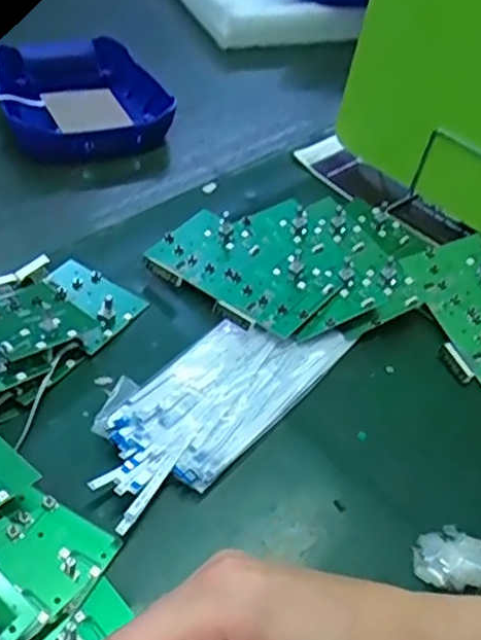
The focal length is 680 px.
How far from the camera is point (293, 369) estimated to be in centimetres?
51.5

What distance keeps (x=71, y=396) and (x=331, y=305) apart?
0.221 metres

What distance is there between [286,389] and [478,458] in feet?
0.475

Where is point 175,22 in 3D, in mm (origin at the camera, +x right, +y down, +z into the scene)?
(-100, -454, 1074)

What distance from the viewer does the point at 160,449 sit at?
0.433 metres

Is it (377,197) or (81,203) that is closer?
(81,203)

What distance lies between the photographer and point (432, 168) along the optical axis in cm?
74.0

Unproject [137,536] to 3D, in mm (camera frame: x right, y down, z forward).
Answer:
(-63, 132, 404)

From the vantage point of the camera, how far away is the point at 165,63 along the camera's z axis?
0.965 meters

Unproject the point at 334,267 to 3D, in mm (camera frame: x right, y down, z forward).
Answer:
(78, -44, 580)

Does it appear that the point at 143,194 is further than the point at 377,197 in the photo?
No

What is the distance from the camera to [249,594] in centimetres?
19.9

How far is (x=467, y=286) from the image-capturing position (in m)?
0.605

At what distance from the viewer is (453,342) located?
56.8cm

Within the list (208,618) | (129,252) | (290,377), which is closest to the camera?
(208,618)

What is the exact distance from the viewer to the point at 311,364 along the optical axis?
1.704 feet

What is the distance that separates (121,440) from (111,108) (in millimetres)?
446

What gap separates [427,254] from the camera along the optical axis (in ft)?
2.061

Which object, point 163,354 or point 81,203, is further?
point 81,203

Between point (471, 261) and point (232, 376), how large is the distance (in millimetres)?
258

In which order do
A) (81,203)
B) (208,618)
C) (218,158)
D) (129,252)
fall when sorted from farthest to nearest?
1. (218,158)
2. (81,203)
3. (129,252)
4. (208,618)

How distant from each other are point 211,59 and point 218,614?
893mm

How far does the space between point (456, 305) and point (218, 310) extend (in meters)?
0.207
